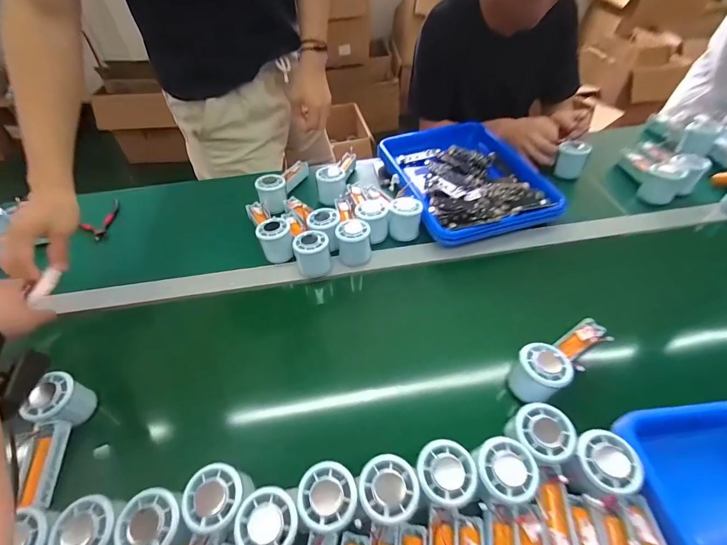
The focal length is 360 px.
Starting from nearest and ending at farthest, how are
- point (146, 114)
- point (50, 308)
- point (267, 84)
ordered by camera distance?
point (50, 308), point (267, 84), point (146, 114)

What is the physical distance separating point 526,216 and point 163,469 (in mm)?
764

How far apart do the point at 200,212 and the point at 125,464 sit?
1.684ft

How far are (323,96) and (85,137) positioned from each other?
6.625 ft

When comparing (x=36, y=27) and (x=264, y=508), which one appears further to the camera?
(x=36, y=27)

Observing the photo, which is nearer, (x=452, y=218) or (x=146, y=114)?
(x=452, y=218)

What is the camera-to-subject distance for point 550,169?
0.76 meters

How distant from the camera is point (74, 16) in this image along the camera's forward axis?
533mm

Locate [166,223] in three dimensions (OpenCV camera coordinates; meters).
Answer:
(-0.428, -0.107, 0.777)

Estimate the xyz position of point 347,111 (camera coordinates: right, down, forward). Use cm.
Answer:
(-8.0, -80.3, 181.0)

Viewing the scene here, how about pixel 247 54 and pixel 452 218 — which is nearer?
pixel 452 218

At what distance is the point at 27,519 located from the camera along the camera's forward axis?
0.33 m

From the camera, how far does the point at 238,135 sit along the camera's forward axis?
778mm

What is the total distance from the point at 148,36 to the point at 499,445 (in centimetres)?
92.8

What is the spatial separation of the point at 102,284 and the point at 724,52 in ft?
5.83

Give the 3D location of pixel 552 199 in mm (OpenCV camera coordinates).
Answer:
(337, -130, 655)

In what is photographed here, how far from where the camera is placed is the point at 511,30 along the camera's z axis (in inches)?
32.05

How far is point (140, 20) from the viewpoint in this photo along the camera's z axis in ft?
2.30

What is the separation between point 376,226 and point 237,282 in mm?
257

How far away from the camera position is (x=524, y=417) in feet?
1.28

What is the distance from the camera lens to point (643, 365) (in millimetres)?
1152

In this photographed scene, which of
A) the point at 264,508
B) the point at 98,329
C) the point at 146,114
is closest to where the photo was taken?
the point at 264,508

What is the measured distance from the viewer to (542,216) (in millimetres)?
658
